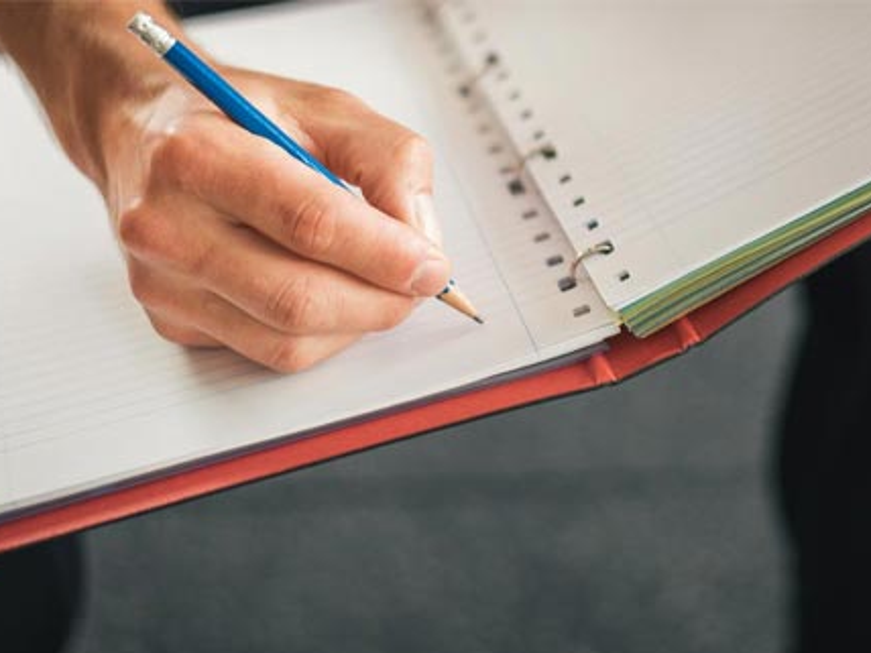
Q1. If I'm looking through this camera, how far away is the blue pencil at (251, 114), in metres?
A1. 0.561 metres

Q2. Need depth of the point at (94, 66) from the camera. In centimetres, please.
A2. 60.4 centimetres

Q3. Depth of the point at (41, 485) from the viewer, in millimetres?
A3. 558 millimetres

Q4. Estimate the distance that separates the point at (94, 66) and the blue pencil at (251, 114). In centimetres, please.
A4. 7.3 centimetres

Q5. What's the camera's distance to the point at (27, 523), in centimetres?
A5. 56.3 centimetres

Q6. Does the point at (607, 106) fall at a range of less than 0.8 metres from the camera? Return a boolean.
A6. True

